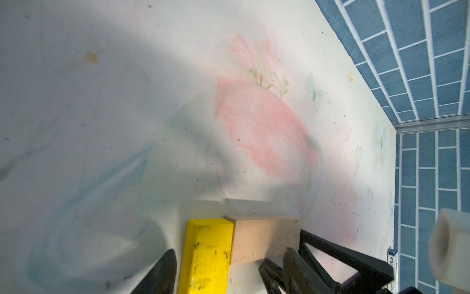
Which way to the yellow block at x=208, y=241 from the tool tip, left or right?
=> left
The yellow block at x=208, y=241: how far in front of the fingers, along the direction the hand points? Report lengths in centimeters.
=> 0.9 centimeters
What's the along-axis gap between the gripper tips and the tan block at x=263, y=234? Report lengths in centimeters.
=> 3.1 centimeters
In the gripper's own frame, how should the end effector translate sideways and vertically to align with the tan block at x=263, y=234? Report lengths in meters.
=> right by 0.027 meters and down by 0.024 meters
